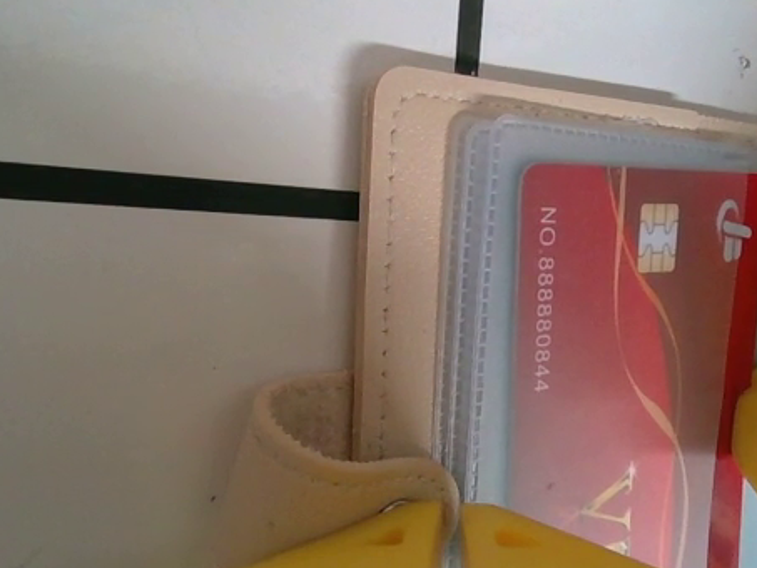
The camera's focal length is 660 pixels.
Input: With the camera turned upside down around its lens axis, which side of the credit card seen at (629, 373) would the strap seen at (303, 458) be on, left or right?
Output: right
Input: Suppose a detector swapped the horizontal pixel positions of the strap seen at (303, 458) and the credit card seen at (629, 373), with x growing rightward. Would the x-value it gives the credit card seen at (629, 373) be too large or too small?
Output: too small
